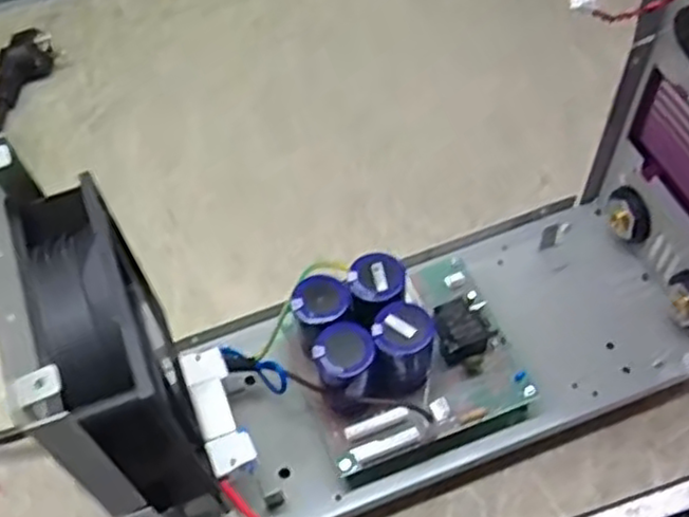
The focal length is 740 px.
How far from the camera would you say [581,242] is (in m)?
0.52

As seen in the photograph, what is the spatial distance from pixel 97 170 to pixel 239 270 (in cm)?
16.4

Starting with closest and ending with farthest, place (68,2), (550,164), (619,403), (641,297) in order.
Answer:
(619,403) < (641,297) < (550,164) < (68,2)

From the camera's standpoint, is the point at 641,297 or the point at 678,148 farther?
the point at 641,297

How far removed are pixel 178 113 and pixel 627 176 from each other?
1.209ft

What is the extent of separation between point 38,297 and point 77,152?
368 mm

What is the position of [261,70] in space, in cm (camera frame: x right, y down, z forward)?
(-7.1, -15.9, 65.3)

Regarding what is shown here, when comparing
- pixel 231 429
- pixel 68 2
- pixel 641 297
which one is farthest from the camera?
pixel 68 2

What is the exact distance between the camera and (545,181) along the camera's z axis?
579 millimetres

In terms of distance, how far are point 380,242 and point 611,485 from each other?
231 millimetres

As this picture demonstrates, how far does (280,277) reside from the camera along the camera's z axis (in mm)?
536

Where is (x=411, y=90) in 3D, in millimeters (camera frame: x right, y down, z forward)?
(54, -132, 606)

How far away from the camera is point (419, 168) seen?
22.72 inches

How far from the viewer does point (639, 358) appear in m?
0.47

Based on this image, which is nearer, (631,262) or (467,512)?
(467,512)

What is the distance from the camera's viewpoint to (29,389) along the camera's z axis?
0.780 ft

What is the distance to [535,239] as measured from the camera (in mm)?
509

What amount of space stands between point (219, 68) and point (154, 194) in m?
0.14

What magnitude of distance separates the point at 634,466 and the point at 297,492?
0.21 meters

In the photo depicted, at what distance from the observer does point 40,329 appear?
0.928ft

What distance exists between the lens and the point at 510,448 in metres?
0.45

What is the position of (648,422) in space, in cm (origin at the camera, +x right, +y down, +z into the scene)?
(19.2, 10.4, 45.8)
